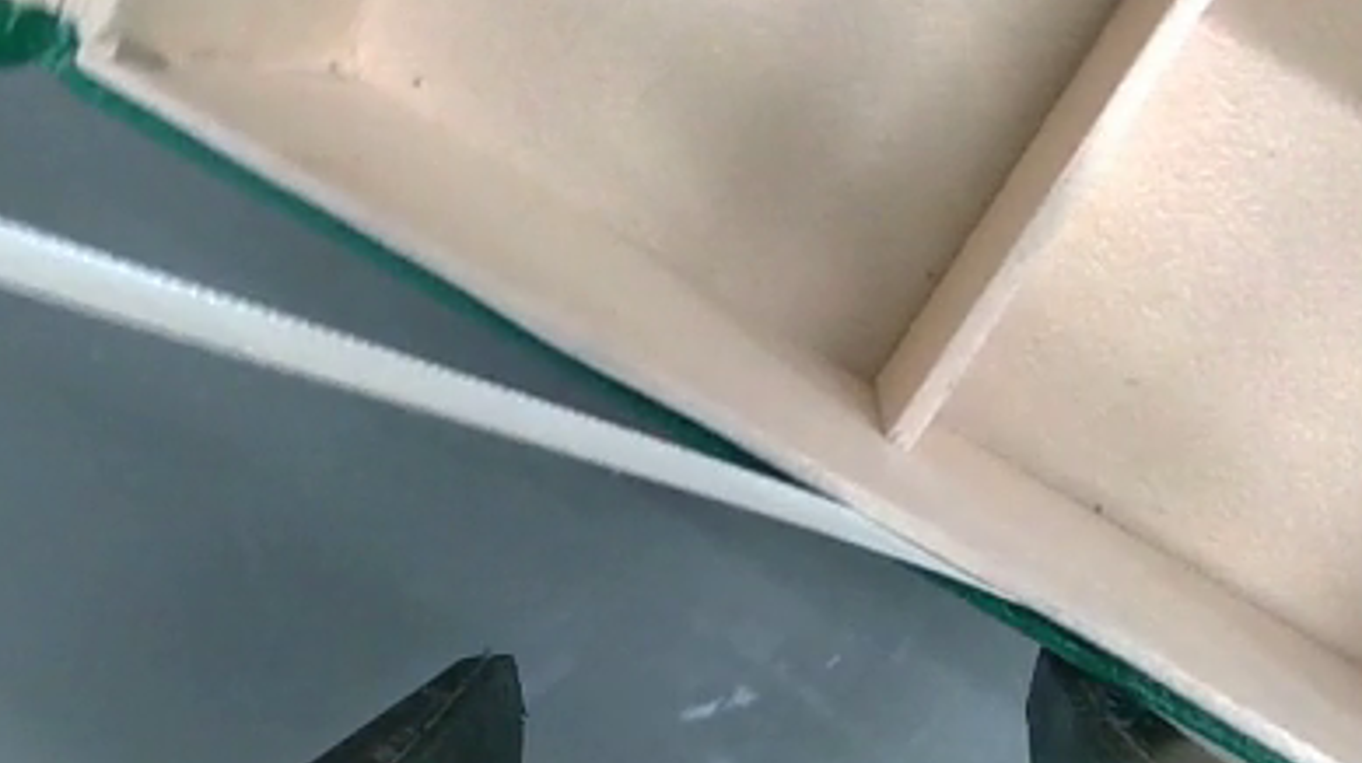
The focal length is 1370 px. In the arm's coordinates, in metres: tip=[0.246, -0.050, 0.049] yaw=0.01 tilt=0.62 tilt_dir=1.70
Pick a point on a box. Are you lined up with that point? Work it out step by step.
Box: pixel (1227, 145)
Spot straight below the gripper: (796, 590)
Gap right in the image ≈ 0.052 m
Gap up in the image ≈ 0.057 m
Image right, in the arm's axes = (cos(yaw), sin(yaw)) = (cos(0.01), sin(0.01)) = (1.000, 0.010)
Image up, in the arm's axes = (-sin(yaw), cos(yaw)) = (-0.010, 1.000)
Move = gap right × image right + gap up × image up = 0.052 × (1.000, 0.010) + 0.057 × (-0.010, 1.000) = (0.051, 0.058) m
Goal = tip + move = (0.246, -0.050) + (0.051, 0.058) = (0.297, 0.008) m
Length of the move = √(0.051² + 0.058²) = 0.077 m
Lined up (within 0.02 m)? 0.077 ≥ 0.02, so no
